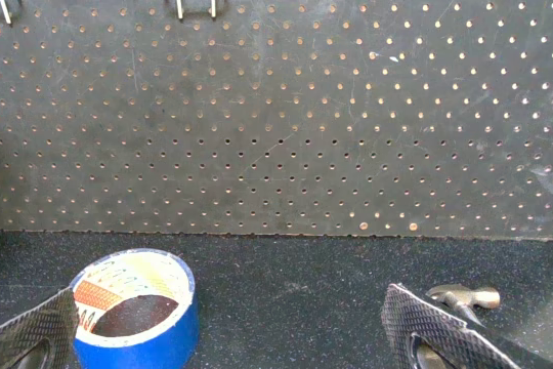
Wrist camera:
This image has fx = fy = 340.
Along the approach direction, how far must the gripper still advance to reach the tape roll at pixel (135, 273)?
The tape roll at pixel (135, 273) is 5.4 in ahead.

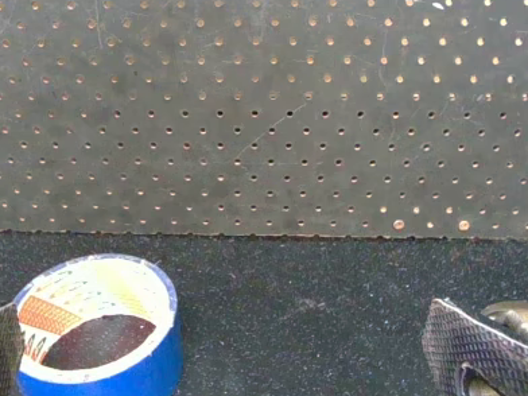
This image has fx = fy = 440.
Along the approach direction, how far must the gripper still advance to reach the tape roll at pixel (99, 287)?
The tape roll at pixel (99, 287) is 5.4 in ahead.

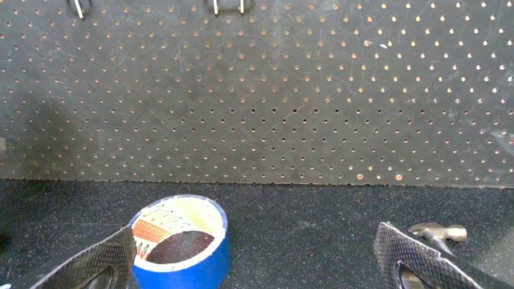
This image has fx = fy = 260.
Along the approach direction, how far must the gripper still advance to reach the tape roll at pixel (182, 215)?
The tape roll at pixel (182, 215) is 5.4 in ahead.

